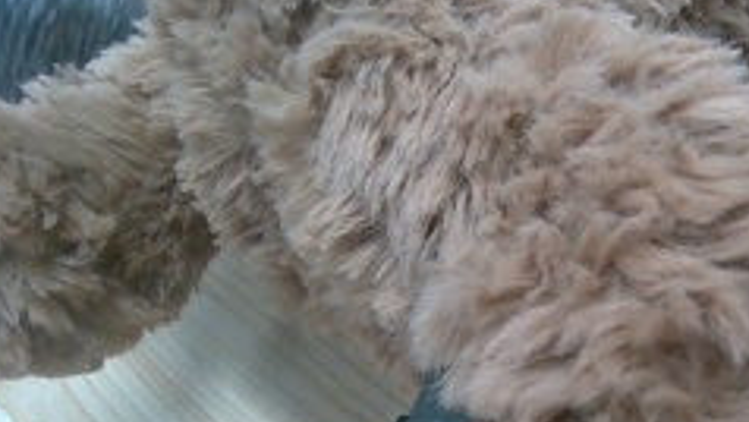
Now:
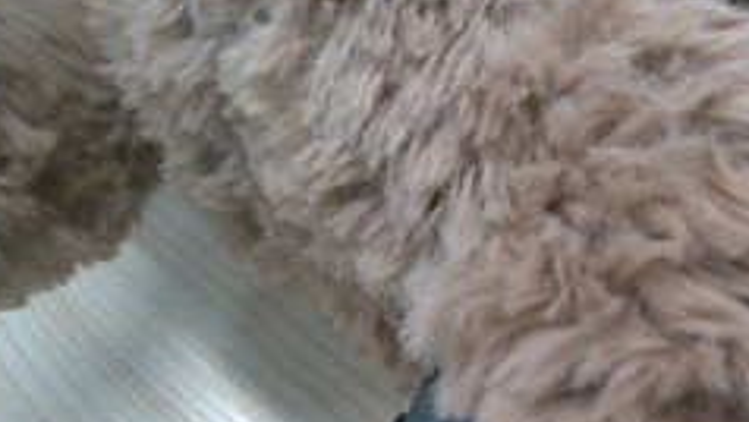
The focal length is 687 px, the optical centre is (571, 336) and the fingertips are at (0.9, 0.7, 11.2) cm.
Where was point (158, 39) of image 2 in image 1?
[204, 128]
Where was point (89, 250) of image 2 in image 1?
[152, 316]
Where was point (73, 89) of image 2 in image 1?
[132, 178]
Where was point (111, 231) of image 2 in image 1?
[170, 298]
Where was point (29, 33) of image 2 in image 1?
[95, 135]
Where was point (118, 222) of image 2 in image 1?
[175, 290]
